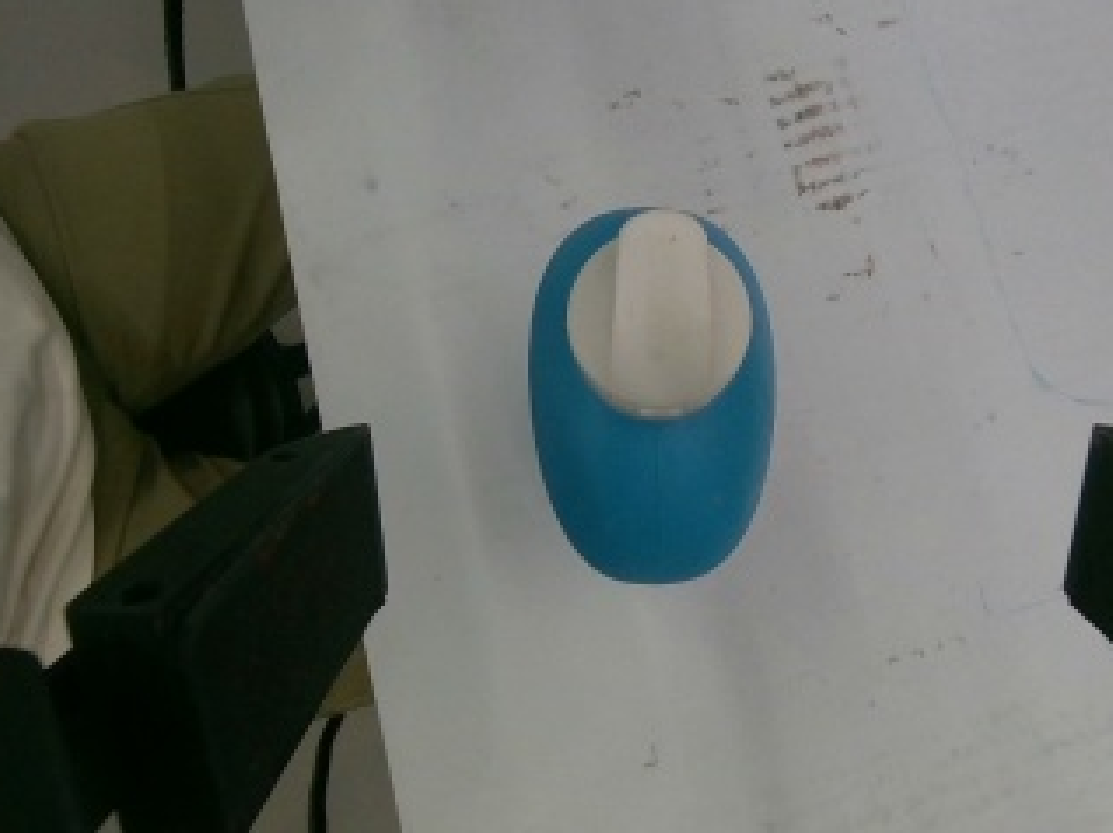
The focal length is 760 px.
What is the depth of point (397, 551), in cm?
31.5
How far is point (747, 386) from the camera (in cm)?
15.5
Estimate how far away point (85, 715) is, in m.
0.061
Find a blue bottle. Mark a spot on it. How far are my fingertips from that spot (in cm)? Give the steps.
Where the fingertips would meet: pixel (713, 456), depth ≈ 11.2 cm
Blue bottle: pixel (652, 337), depth ≈ 12.9 cm
Ahead = object depth - fingertip depth = 12.9 - 11.2 = 1.7 cm
Right of the fingertips ≈ -0.9 cm
Down from the fingertips ≈ -1.9 cm
Distance = √(ahead² + right² + down²) = √(1.7² + (-0.9)² + (-1.9)²) = 2.7 cm
